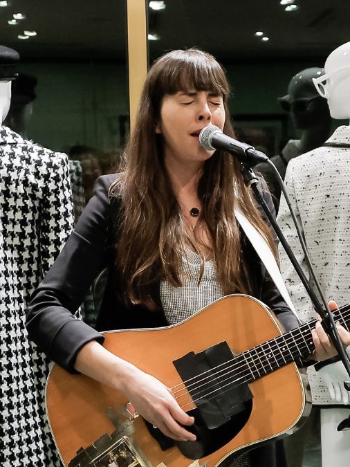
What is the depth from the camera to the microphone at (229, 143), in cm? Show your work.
Edge pixels: (203, 128), (266, 163)
Actual size parallel to the image plane ≈ 15.0 cm
Apparent size = √((266 − 203)² + (163 − 128)²) = 72 px
Focal length ≈ 650 px
Distance from the camera = focal length × actual size / apparent size = 650 × 15.0 / 72 = 135.4 cm
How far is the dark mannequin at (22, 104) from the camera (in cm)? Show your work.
Edge pixels: (28, 74), (15, 132)
Actual size parallel to the image plane ≈ 24.9 cm
Apparent size = √((28 − 15)² + (132 − 74)²) = 59 px
Distance from the camera = focal length × actual size / apparent size = 650 × 24.9 / 59 = 274.3 cm
